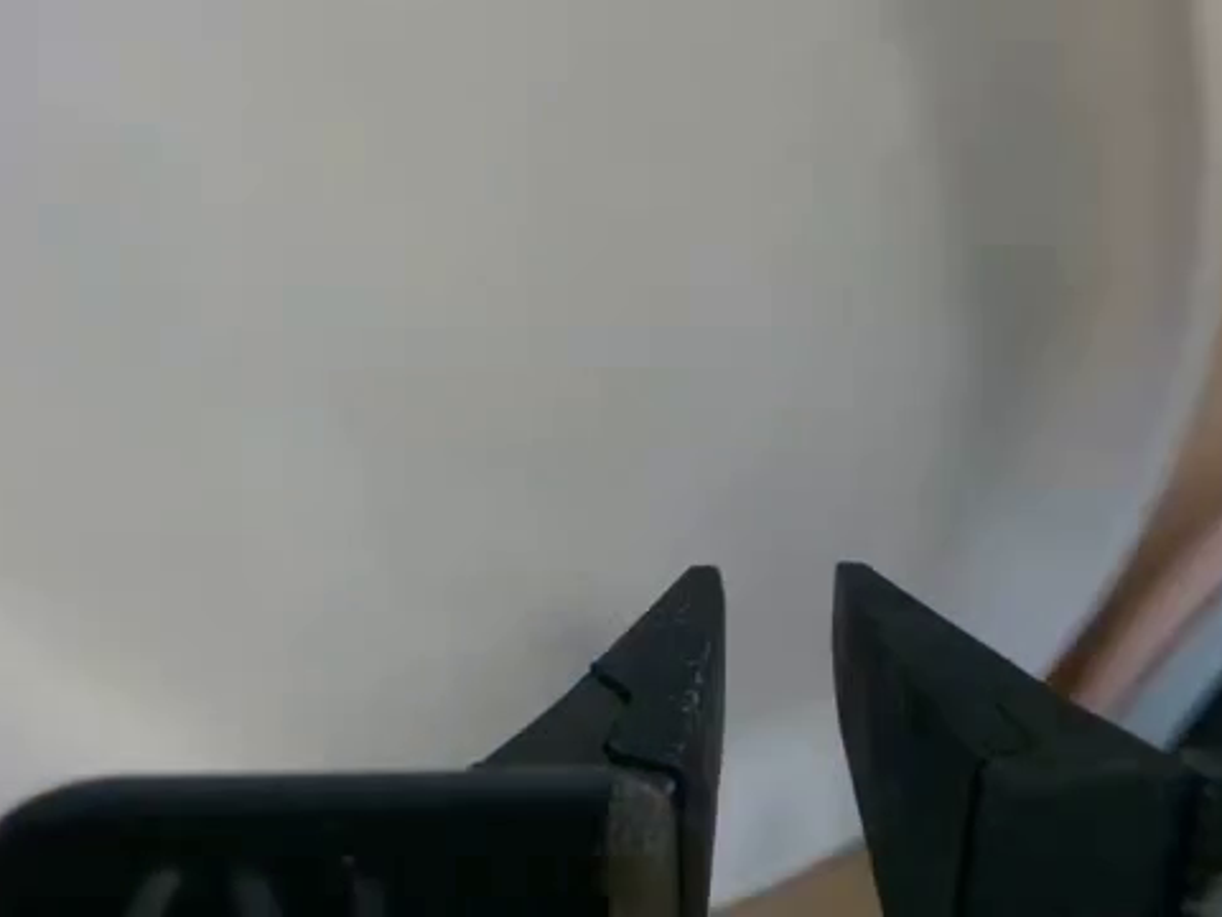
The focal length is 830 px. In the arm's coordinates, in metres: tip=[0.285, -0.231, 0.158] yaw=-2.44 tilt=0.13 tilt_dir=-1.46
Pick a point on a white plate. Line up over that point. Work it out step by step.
White plate: pixel (665, 368)
Going straight down, the gripper lands at: (763, 550)
Error right in the image: about -0.015 m
Error up in the image: about 0.029 m
Image right, in the arm's axes = (cos(yaw), sin(yaw)) = (cos(-2.44), sin(-2.44)) = (-0.764, -0.645)
Image up, in the arm's axes = (-sin(yaw), cos(yaw)) = (0.645, -0.764)
Move = error right * image right + error up * image up = -0.015 * (-0.764, -0.645) + 0.029 * (0.645, -0.764) = (0.030, -0.012) m
New position = tip + move = (0.285, -0.231) + (0.030, -0.012) = (0.315, -0.243) m
Length of the move = sqrt(0.030^2 + (-0.012)^2) = 0.032 m
Lined up before the move (within 0.02 m)? 0.032 >= 0.02, so no
